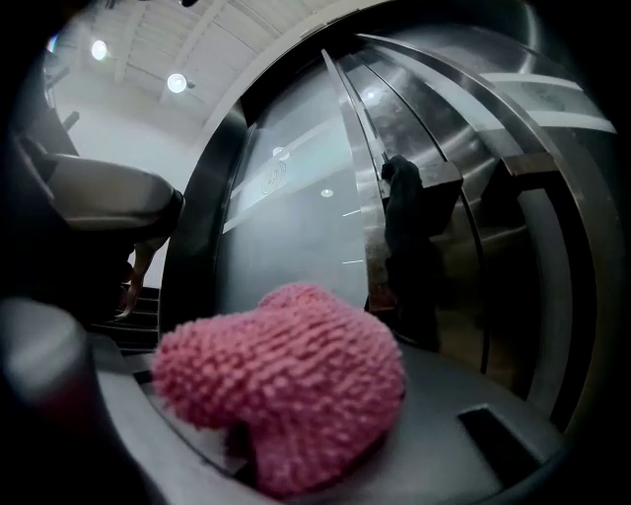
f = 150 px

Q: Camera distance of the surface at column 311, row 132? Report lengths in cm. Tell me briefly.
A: Around 39.2 cm.
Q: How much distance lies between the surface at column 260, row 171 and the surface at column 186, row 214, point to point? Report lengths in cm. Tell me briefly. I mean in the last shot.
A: Somewhere around 43.3 cm.
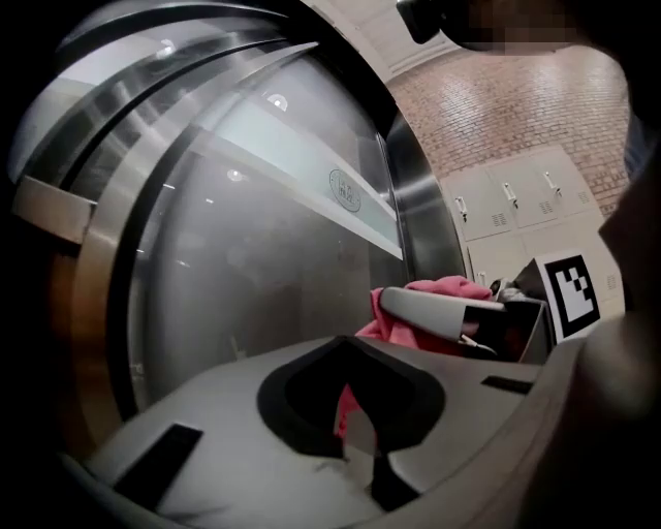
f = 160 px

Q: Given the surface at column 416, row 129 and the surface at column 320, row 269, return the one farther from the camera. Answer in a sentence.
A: The surface at column 416, row 129, it's more distant.
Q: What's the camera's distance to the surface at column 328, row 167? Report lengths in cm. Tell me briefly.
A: About 35.6 cm from the camera.
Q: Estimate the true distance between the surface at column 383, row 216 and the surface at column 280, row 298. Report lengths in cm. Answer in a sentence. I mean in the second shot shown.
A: My estimate is 47.8 cm.
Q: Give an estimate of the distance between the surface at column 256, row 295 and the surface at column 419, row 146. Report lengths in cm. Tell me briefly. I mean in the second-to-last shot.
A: About 50.9 cm.
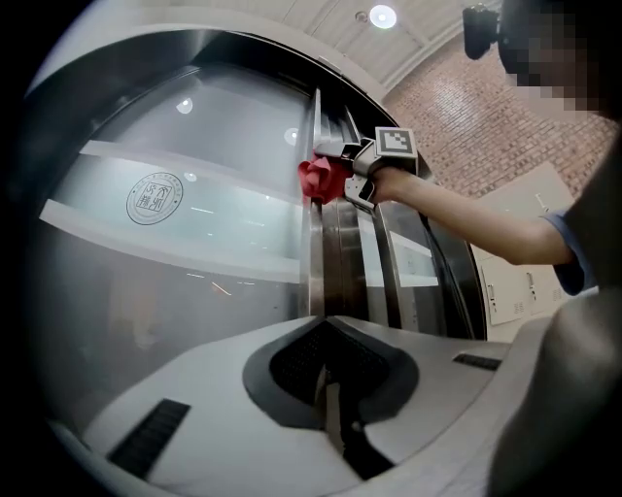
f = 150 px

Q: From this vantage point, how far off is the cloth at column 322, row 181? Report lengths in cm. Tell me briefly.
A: Looks like 24.7 cm.
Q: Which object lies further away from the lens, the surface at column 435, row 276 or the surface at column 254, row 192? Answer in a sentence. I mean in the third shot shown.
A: The more distant is the surface at column 435, row 276.
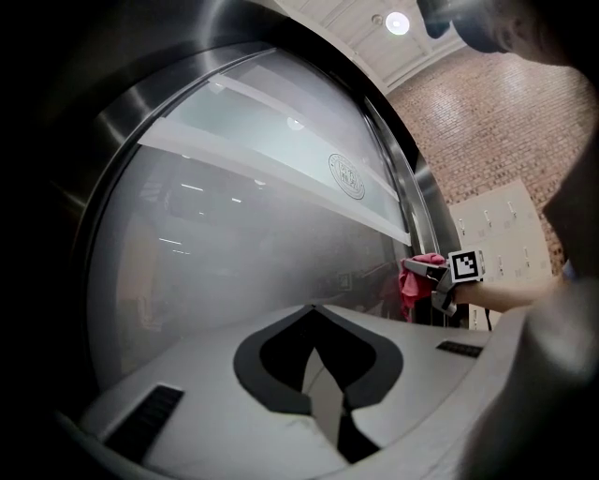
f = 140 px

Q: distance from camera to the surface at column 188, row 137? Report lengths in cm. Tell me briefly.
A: Looks like 12.6 cm.
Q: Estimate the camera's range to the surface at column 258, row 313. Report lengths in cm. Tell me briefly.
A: 14.7 cm.
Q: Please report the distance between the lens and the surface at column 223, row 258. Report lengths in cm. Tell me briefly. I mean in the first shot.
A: Depth: 59.1 cm.
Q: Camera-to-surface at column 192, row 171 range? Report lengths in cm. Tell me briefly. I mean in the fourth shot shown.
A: Somewhere near 12.8 cm.
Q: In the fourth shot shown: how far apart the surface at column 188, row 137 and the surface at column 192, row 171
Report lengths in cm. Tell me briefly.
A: Just about 5.4 cm.
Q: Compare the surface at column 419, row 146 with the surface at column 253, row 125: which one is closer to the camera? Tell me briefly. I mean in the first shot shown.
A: The surface at column 419, row 146, I think.
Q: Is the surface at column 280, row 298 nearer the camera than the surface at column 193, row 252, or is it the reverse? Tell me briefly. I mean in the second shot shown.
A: The surface at column 193, row 252, I think.
